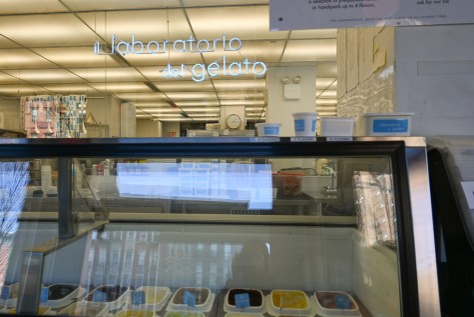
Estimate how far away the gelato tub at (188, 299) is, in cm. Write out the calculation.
Endpoints: (170, 298), (214, 300)
Actual size ≈ 19.8 cm
Size in the image = √((214 - 170)² + (300 - 298)²) = 44 px
Focal length ≈ 320 px
Distance from the camera = focal length · actual size / size in the image = 320 · 19.8 / 44 = 144.0 cm
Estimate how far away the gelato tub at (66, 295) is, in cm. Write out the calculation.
Endpoints: (41, 306), (85, 289)
Actual size ≈ 21.0 cm
Size in the image = √((85 - 41)² + (306 - 289)²) = 47 px
Distance from the camera = focal length · actual size / size in the image = 320 · 21.0 / 47 = 143.0 cm
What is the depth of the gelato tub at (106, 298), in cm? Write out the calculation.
Endpoints: (89, 292), (125, 302)
Actual size ≈ 17.0 cm
Size in the image = √((125 - 89)² + (302 - 292)²) = 37 px
Distance from the camera = focal length · actual size / size in the image = 320 · 17.0 / 37 = 147.0 cm
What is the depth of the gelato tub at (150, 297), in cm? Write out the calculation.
Endpoints: (130, 294), (168, 299)
Actual size ≈ 17.4 cm
Size in the image = √((168 - 130)² + (299 - 294)²) = 38 px
Distance from the camera = focal length · actual size / size in the image = 320 · 17.4 / 38 = 146.5 cm
